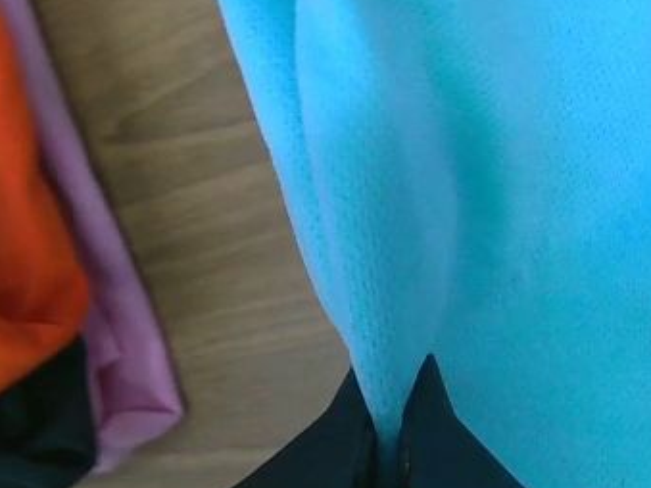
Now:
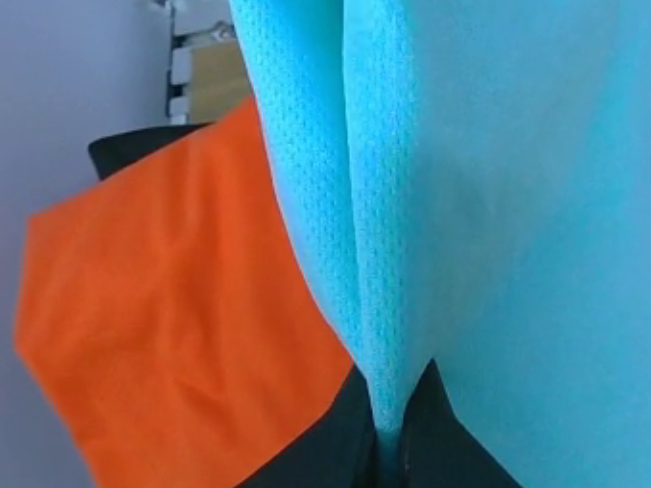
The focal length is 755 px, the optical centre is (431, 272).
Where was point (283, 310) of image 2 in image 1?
out of view
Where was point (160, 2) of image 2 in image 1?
out of view
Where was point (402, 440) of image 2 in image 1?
on the gripper
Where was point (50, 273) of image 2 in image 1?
out of view
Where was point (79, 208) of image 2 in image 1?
out of view
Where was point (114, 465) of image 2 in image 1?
out of view
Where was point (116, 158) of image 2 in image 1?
out of view
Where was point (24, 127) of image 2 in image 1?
out of view
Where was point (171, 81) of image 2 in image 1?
out of view
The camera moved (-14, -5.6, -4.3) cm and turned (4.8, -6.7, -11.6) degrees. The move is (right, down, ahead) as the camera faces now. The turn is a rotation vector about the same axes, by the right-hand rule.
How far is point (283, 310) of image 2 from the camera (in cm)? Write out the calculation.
Same point in image 1: out of view, so can't triangulate
Depth ≈ 27.8 cm
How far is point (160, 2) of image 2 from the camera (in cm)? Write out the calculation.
Same point in image 1: out of view, so can't triangulate
Depth ≈ 44.9 cm
